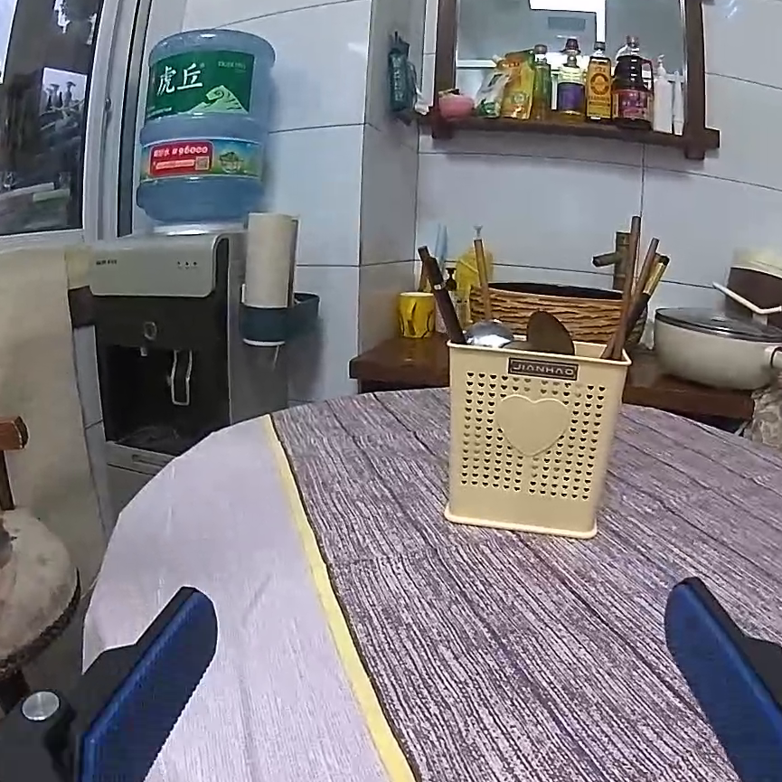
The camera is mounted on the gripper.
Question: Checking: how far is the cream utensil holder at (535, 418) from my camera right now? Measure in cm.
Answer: The depth of the cream utensil holder at (535, 418) is 42.8 cm.

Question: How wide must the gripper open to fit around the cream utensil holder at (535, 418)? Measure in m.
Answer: The cream utensil holder at (535, 418) is roughly 0.129 m across.

